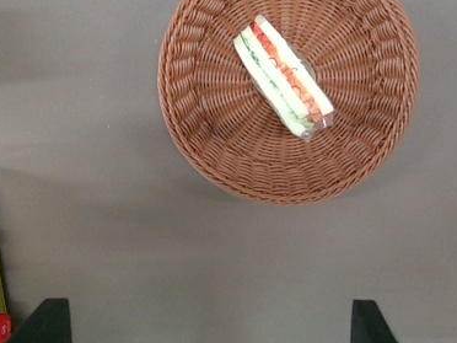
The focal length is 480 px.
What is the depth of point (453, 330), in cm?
69.2
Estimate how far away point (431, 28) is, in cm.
57.0
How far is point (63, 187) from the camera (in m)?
0.634
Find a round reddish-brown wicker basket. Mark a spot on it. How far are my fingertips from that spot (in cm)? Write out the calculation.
Where the fingertips would meet: at (214, 306), depth ≈ 16.3 cm
Round reddish-brown wicker basket: at (338, 15), depth ≈ 55.4 cm
Forward = object depth − fingertip depth = 55.4 − 16.3 = 39.1 cm
Right of the fingertips ≈ 11.5 cm
Down from the fingertips ≈ -21.4 cm
Straight-line distance = √(forward² + right² + down²) = √(39.1² + 11.5² + (-21.4)²) = 46.0 cm
